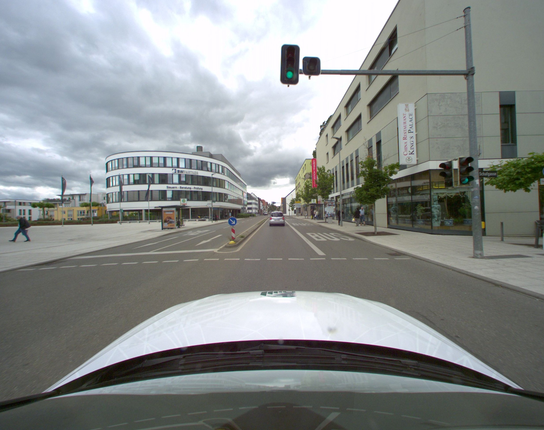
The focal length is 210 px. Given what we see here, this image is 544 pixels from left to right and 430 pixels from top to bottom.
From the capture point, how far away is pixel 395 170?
13.0 meters

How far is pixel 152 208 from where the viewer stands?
46721 mm

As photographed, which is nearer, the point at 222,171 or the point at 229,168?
the point at 222,171

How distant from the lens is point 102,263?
7478 mm

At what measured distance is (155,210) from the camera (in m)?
51.4

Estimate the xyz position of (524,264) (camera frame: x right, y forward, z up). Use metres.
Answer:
(6.55, 5.45, -1.25)

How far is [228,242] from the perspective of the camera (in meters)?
9.76

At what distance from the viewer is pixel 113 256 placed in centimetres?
885

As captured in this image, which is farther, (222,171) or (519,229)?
(222,171)

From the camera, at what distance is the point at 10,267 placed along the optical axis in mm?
7467

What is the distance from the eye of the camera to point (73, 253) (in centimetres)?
1005

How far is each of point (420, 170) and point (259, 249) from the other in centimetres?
1073

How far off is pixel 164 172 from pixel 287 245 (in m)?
45.9

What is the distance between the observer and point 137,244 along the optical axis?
12.9 m

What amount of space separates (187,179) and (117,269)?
163ft

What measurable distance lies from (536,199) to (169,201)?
170ft

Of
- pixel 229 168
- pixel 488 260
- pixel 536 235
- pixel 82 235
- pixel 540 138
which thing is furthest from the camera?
pixel 229 168

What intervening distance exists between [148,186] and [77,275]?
153 feet

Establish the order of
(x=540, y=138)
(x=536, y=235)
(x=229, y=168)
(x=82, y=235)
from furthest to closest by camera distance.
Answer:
(x=229, y=168)
(x=82, y=235)
(x=540, y=138)
(x=536, y=235)

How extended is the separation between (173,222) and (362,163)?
1855 cm

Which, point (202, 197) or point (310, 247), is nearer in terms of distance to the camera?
point (310, 247)

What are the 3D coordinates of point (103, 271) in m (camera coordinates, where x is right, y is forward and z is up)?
(-4.83, 6.24, -1.58)

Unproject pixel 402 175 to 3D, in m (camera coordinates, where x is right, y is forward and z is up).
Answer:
(8.80, 14.13, 2.62)
